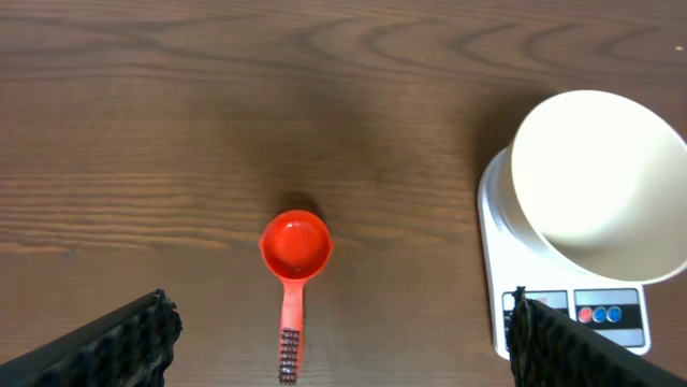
[request] After a pan to centre the scale at 602,301 that stops halfway, on which side of centre does the scale at 602,301 remain, left or right?
[reply] right
[request] Which half, bottom or top, does the scale at 602,301 occupy after the frame is given a three-quarter turn anticlockwise?
[reply] bottom
[request] Printing this photo line by line beginning at the top, would the thin handle at 292,306 start printing later than the red scoop at 296,246?
[reply] yes
